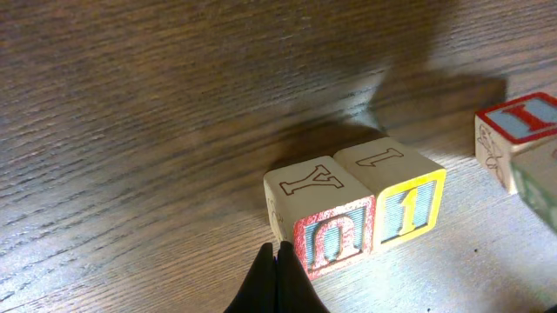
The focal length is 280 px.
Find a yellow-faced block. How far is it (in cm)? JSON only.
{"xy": [397, 173], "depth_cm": 10.3}
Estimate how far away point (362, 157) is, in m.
0.113
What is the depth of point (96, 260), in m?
0.101
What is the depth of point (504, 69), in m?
0.132
